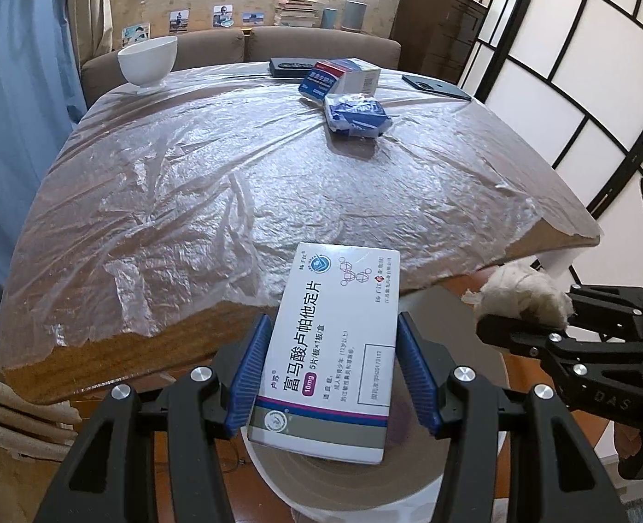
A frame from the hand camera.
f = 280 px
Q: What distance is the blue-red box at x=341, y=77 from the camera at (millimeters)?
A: 262
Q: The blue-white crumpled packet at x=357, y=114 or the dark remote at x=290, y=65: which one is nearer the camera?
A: blue-white crumpled packet
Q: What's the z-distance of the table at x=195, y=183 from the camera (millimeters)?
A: 186
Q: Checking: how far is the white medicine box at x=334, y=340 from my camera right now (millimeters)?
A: 108
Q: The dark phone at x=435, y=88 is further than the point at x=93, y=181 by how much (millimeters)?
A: 225
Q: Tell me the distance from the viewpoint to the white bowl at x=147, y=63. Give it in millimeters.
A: 228
